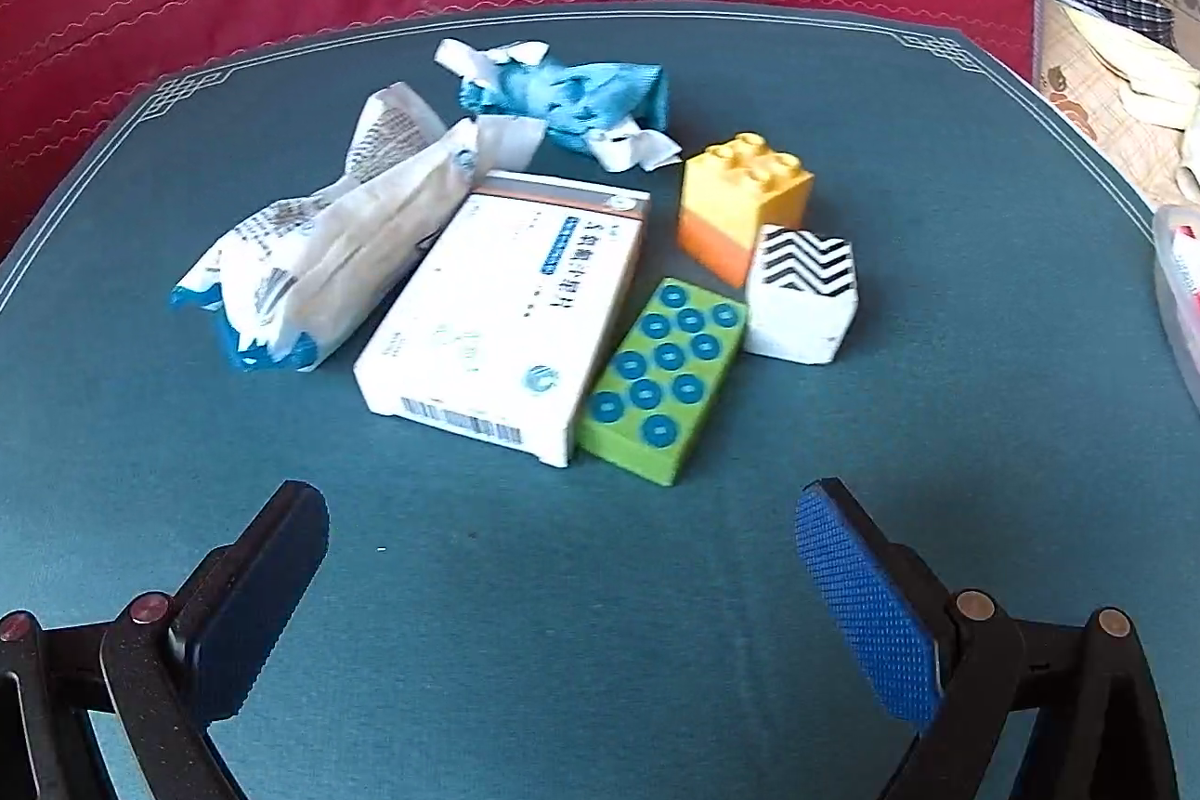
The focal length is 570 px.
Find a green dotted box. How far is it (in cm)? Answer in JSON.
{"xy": [645, 410], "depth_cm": 14.7}
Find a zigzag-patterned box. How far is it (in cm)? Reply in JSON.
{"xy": [801, 280], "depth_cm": 15.6}
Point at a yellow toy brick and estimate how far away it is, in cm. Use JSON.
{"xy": [738, 187], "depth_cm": 17.3}
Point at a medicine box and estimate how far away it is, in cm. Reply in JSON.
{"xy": [491, 338], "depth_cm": 15.9}
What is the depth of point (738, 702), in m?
0.107
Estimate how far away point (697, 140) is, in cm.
26.4
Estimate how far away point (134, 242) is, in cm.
23.5
